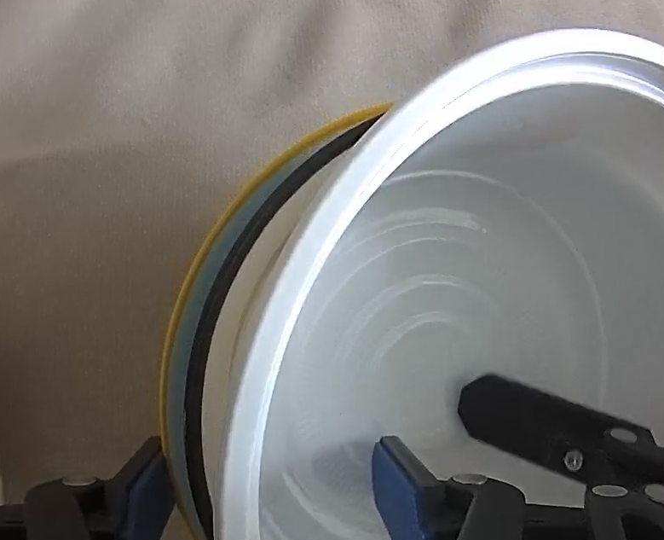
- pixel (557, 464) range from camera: 138 mm
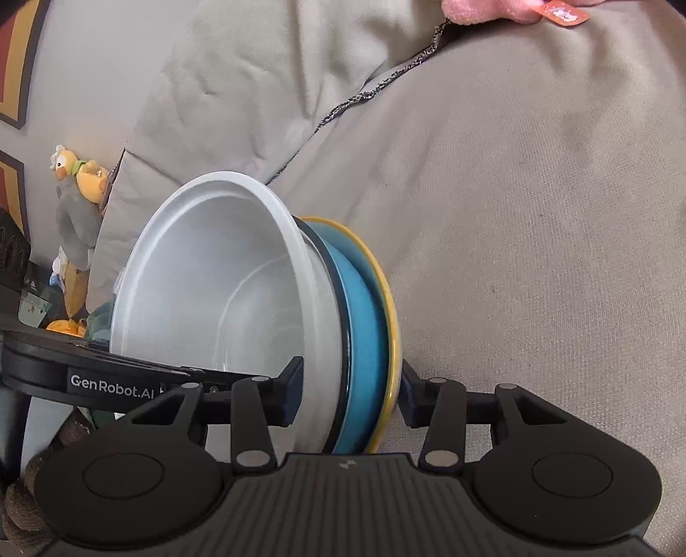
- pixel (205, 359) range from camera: 162 mm
